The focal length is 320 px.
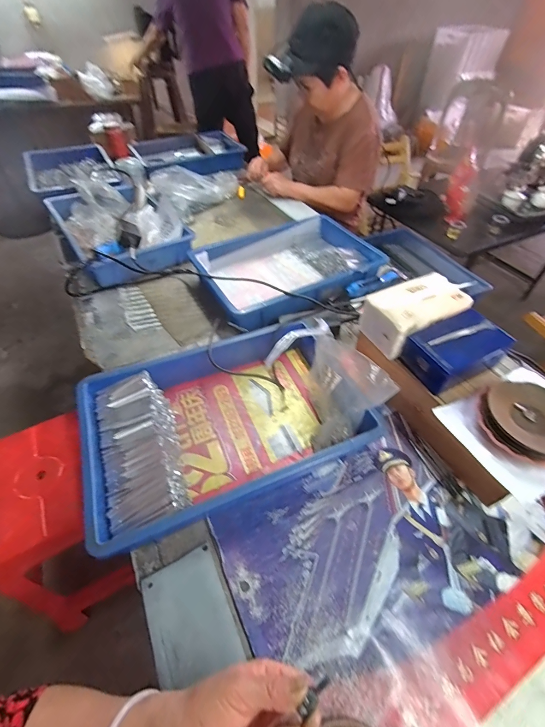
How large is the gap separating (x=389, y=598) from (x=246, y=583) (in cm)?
18.6

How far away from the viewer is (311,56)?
89.5 cm

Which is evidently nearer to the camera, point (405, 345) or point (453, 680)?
point (453, 680)

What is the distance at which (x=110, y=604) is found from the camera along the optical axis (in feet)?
2.938

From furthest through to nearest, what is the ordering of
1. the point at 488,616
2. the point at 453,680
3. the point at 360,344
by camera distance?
the point at 360,344
the point at 488,616
the point at 453,680

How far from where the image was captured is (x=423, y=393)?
56.2 cm

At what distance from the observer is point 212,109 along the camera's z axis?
1.937m

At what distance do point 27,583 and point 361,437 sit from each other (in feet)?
2.417

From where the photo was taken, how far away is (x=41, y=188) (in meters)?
1.057

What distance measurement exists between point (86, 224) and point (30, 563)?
0.831m

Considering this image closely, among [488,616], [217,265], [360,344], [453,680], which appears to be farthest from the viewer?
[217,265]

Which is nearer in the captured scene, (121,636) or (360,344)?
(360,344)

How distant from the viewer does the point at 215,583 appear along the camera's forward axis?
16.40 inches

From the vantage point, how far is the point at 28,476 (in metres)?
0.673

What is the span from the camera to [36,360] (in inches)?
58.31

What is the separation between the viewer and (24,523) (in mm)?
613

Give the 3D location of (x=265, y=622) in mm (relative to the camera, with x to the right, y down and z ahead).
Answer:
(-8, 320, 401)

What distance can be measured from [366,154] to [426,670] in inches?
49.15

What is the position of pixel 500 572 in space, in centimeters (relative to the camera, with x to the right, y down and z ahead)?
(31.0, 28.3, 44.1)

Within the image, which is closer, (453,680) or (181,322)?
(453,680)

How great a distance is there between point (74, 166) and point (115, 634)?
146.6 cm

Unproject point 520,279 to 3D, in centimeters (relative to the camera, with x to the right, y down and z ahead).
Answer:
(128.2, -43.5, 168.1)

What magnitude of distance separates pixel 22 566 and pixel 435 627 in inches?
27.73
